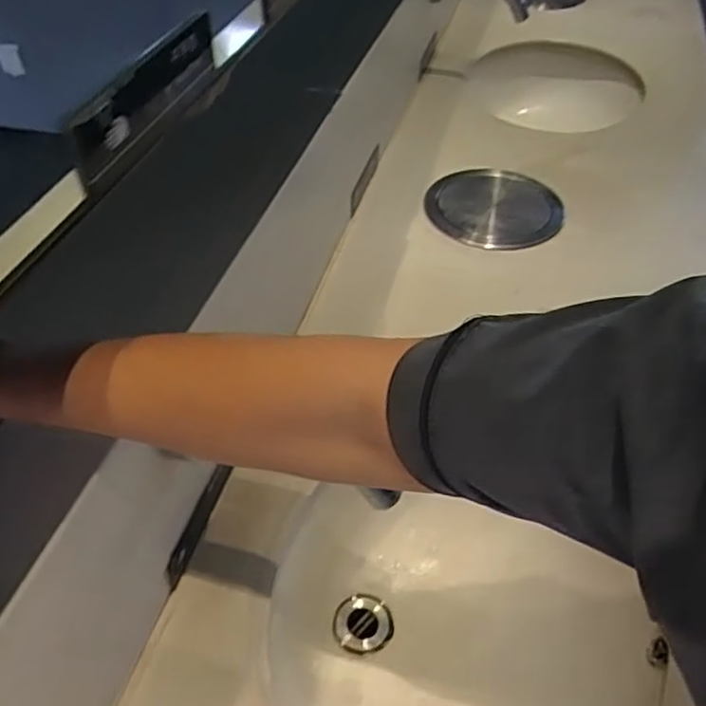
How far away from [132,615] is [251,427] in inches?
11.34

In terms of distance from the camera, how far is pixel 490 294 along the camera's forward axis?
87.9 cm

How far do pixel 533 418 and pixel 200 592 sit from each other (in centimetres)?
39.7

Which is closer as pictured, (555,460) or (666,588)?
(666,588)

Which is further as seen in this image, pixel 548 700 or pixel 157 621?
pixel 548 700

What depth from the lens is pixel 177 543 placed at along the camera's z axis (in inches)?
22.18

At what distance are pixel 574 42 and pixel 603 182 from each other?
0.595 metres

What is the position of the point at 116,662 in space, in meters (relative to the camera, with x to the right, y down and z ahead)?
(-0.180, 0.236, 0.520)

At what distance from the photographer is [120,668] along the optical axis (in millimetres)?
523

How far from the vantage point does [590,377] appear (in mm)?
263

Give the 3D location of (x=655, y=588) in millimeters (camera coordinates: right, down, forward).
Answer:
(112, 87, 253)

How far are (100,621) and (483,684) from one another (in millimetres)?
365

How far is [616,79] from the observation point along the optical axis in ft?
4.730

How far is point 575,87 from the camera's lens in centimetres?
141.1

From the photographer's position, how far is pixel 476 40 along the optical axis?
1.362m

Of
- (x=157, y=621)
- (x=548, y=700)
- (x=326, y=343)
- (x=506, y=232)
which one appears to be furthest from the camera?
(x=506, y=232)

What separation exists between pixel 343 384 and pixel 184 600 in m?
0.337

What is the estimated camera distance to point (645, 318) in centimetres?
25.8

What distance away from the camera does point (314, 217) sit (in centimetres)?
93.0

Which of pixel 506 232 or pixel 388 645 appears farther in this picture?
pixel 506 232

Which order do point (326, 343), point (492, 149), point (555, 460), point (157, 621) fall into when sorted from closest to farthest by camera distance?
point (555, 460), point (326, 343), point (157, 621), point (492, 149)

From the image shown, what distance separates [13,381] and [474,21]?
122.4 centimetres

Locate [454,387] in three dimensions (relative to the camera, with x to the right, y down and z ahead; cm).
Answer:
(4.3, 1.5, 29.1)
